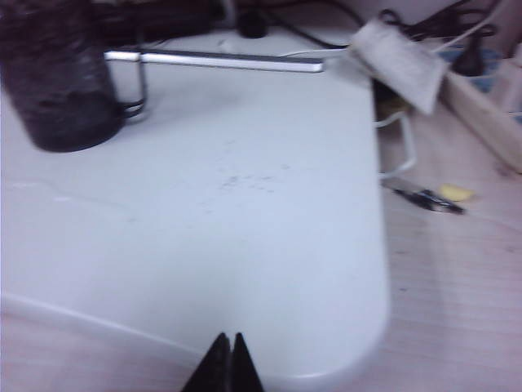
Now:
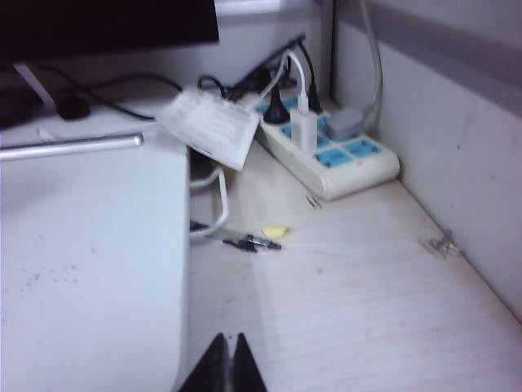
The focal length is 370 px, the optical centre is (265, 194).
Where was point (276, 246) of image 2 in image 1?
[458, 209]
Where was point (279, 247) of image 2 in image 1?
[460, 212]
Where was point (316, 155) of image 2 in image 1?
[519, 118]
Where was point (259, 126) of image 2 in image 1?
[445, 74]
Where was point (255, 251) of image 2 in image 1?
[430, 208]
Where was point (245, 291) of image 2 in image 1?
[419, 248]
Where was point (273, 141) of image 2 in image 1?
[459, 94]
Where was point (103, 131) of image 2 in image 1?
[280, 53]
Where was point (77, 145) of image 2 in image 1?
[259, 62]
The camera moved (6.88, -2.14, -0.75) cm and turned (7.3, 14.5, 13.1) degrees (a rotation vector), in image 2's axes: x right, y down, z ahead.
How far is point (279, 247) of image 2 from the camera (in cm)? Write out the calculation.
Same point in image 1: (460, 212)
Lens distortion: small
With the camera's turn undone = (460, 212) rotated by (-7.3, -14.5, -13.1) degrees = (358, 225)
Parallax in x = 358 - 279 = 79 px
Pixels from centre = 358 - 265 = 93 px
Depth = (focal length × move right - pixels from centre × move ahead) / parallax = (370 × 6.88 - 93 × (-0.75)) / 79 = (2545.6 - (-69.75)) / 79 = 2615.35 / 79 = 33.1 cm
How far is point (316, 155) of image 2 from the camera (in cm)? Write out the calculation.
Same point in image 1: (519, 118)
Lens distortion: small
With the camera's turn undone = (519, 118) rotated by (-7.3, -14.5, -13.1) degrees = (381, 134)
Parallax in x = 381 - 316 = 65 px
Pixels from centre = 381 - 265 = 116 px
Depth = (focal length × move right - pixels from centre × move ahead) / parallax = (370 × 6.88 - 116 × (-0.75)) / 65 = (2545.6 - (-87)) / 65 = 2632.6 / 65 = 40.5 cm
